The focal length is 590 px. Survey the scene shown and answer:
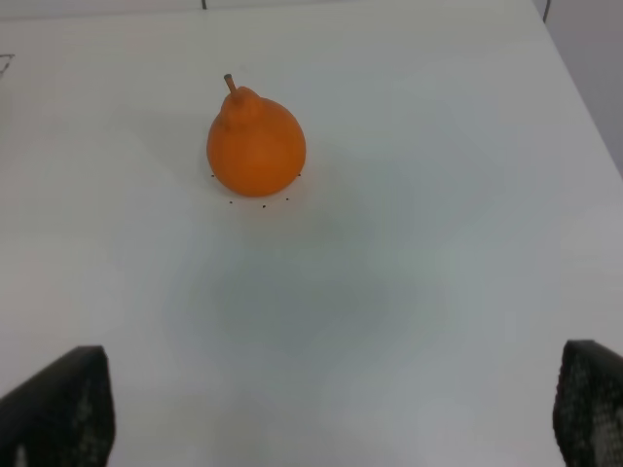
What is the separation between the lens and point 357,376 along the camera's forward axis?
370 mm

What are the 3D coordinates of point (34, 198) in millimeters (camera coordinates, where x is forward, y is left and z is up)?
(475, 221, 28)

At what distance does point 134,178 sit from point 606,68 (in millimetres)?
543

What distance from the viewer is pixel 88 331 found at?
0.40m

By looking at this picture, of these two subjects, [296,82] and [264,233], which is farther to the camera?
[296,82]

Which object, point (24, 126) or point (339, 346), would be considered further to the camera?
point (24, 126)

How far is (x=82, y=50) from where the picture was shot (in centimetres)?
61.4

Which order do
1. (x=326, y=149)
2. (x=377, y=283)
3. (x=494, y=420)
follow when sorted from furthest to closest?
(x=326, y=149) → (x=377, y=283) → (x=494, y=420)

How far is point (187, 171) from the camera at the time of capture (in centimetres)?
49.4

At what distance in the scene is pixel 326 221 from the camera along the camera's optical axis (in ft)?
1.49

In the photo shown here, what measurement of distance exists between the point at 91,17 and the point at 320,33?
0.25 metres

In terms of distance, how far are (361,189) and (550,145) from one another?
169mm

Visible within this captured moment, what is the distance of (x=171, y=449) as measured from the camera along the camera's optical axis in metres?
0.34

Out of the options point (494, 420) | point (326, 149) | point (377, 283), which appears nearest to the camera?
point (494, 420)

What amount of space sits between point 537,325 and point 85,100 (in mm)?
437

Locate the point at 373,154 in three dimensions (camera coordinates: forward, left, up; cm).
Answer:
(50.4, -5.1, 6.8)

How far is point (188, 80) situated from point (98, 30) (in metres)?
0.14

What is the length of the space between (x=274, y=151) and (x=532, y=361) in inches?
9.25

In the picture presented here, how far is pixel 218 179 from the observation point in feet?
1.56

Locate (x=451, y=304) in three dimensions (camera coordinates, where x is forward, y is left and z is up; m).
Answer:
(0.404, -0.093, -0.047)

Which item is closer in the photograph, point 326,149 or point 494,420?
point 494,420

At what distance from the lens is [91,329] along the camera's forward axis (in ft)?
1.30

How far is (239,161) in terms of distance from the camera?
1.491 ft
